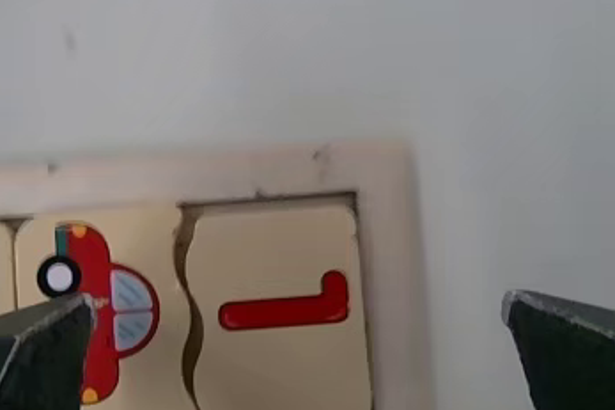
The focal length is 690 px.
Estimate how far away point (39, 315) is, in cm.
9.7
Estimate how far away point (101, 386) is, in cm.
10.9
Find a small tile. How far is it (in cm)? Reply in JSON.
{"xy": [273, 277], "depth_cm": 11.0}
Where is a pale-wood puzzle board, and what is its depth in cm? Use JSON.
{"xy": [293, 171], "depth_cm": 11.1}
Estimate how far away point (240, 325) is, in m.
0.108
